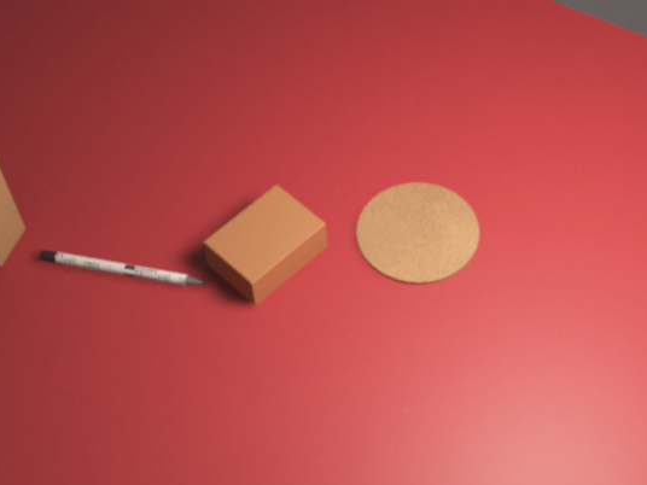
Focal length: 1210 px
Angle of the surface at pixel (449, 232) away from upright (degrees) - 90°
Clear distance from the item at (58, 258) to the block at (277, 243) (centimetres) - 1.4 cm
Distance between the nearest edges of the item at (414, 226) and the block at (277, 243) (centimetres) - 2.6 cm
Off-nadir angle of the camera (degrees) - 35°
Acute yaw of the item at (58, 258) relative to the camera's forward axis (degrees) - 73°
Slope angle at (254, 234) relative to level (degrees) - 0°
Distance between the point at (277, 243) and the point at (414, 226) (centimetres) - 12.2 cm
